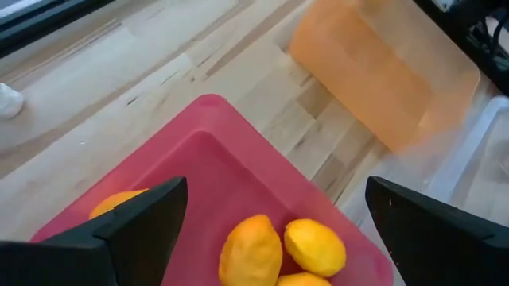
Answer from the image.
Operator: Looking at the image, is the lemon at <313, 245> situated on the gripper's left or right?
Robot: right
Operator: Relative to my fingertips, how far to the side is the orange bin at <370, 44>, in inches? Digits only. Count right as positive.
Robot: 6.9
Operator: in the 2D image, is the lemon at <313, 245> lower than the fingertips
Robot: yes
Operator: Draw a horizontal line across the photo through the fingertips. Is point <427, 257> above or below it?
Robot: below
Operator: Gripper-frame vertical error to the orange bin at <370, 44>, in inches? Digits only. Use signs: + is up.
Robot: 2.6
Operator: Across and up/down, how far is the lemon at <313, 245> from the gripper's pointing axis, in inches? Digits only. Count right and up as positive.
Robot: [1.8, -4.7]
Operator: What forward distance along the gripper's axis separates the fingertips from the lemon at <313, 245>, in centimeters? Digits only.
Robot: 10.3
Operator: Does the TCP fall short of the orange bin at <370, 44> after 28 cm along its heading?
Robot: yes
